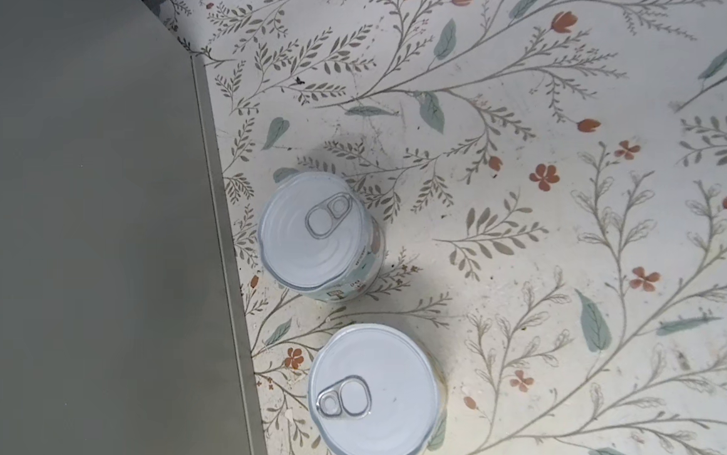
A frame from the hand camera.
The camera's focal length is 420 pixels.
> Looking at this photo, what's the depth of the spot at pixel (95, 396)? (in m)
0.173 meters from the camera.
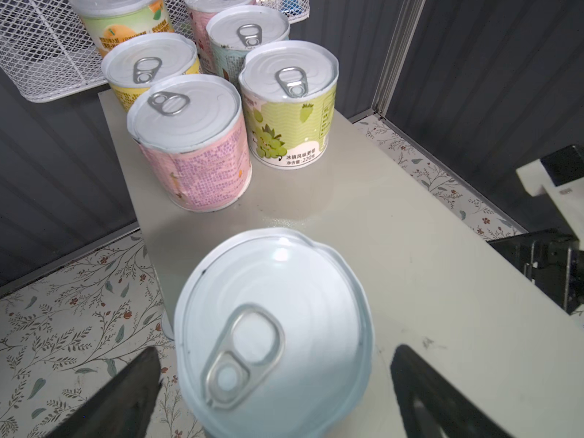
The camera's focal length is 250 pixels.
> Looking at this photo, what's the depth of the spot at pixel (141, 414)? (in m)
0.078 meters from the camera.
